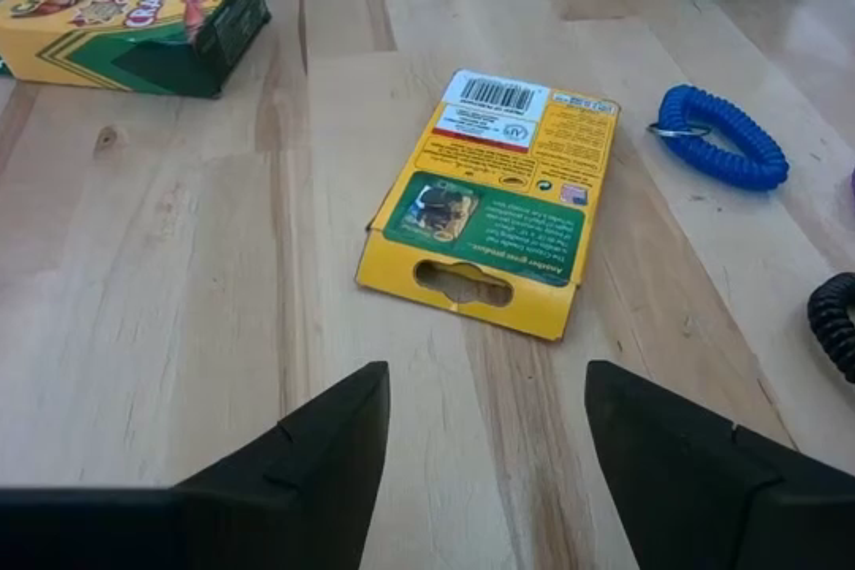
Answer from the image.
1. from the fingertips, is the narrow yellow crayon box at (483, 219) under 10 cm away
Yes.
